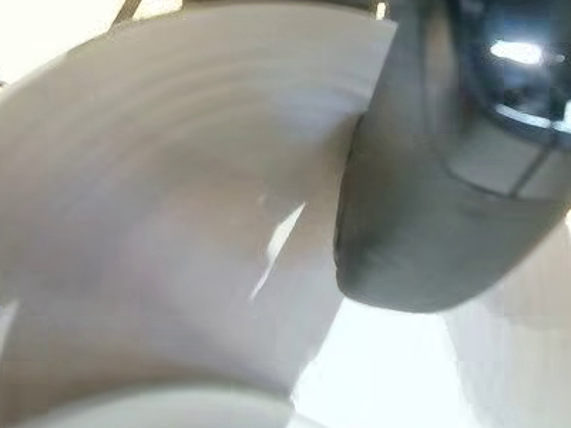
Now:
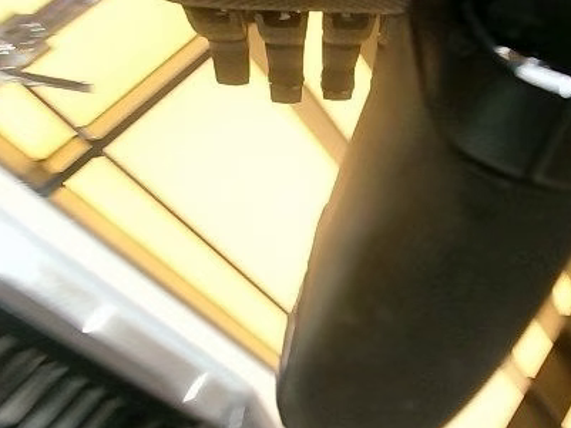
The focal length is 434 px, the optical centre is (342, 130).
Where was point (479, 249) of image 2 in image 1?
on the gripper
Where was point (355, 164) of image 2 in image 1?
moved
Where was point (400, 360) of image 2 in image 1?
on the gripper
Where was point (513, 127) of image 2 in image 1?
on the gripper
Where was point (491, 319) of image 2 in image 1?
on the gripper
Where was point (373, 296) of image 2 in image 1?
on the gripper
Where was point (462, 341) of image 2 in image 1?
on the gripper
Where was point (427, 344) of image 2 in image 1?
on the gripper
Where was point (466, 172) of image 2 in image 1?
on the gripper
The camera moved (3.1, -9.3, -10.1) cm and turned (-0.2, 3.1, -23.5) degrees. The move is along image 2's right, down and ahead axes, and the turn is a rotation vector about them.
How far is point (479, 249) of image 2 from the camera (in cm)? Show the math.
In image 1: it moves with the camera, so can't triangulate
Depth ≈ 6.5 cm
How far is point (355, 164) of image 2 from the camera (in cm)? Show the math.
In image 1: it moved, so can't triangulate
Depth ≈ 7.3 cm
